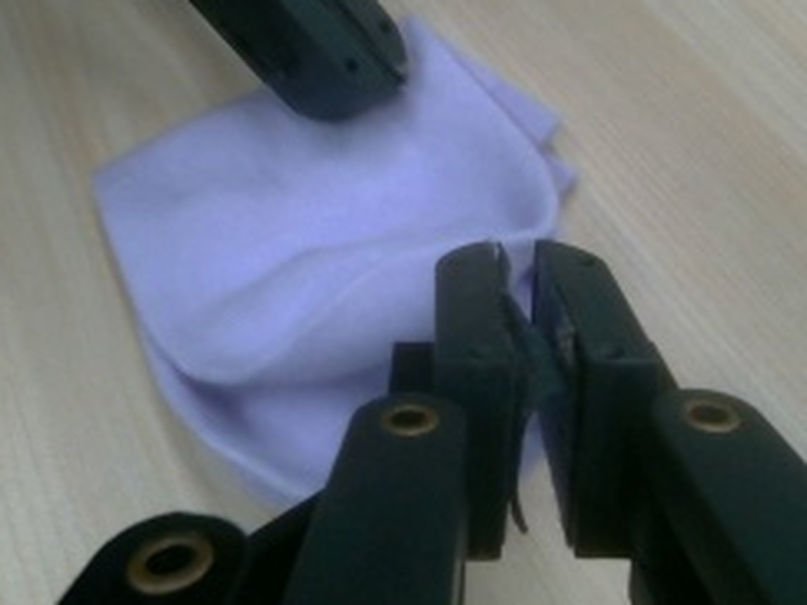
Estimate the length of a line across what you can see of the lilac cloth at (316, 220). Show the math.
Real size ≈ 9.9 cm
Opposite edges: (159, 381), (471, 63)
Apparent size = √((471 - 159)² + (381 - 63)²) = 445 px
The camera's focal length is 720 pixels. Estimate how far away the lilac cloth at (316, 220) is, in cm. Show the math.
Depth = focal length × real size / apparent size = 720 × 9.9 / 445 = 16.0 cm
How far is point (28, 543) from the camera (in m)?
0.137
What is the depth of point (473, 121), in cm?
16.3
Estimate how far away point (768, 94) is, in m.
0.175
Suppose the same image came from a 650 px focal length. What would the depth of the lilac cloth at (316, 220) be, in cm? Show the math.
Depth = focal length × real size / apparent size = 650 × 9.9 / 445 = 14.5 cm
